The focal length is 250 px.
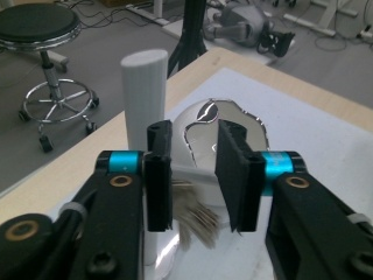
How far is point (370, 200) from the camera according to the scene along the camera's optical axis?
39.1 centimetres

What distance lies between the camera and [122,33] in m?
1.96

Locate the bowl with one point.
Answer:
[229,117]

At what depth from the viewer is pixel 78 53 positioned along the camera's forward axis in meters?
1.70

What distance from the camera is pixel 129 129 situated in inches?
4.52

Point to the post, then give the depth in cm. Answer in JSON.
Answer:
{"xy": [143, 82], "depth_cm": 10.7}

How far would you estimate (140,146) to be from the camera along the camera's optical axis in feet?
0.40

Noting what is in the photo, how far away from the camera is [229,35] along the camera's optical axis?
6.178ft

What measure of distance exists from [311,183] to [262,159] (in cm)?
1.5

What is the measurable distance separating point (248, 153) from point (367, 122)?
58.2cm

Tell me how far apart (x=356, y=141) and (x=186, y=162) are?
0.37 metres

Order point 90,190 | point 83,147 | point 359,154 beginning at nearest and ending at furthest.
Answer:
1. point 90,190
2. point 83,147
3. point 359,154

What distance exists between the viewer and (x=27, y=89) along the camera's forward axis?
1420 millimetres

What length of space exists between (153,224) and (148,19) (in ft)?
7.75

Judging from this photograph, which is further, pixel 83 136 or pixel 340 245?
pixel 83 136

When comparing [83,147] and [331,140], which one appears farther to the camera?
[331,140]

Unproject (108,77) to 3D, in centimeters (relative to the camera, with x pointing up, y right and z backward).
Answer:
(38.9, -48.5, -155.0)

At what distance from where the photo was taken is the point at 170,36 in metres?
2.00

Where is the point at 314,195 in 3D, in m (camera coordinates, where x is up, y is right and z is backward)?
(-0.015, 0.034, -0.068)
